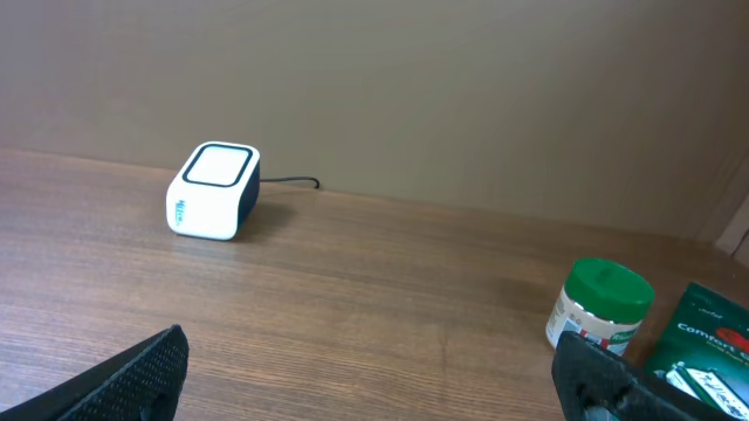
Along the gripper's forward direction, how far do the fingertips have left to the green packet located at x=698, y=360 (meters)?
I'd say 0.175 meters.
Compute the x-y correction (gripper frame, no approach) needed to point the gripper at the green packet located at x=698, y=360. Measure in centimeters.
The sideways and vertical offset from the gripper's axis to the green packet located at x=698, y=360 is 28.5 centimeters right and 18.6 centimeters down.
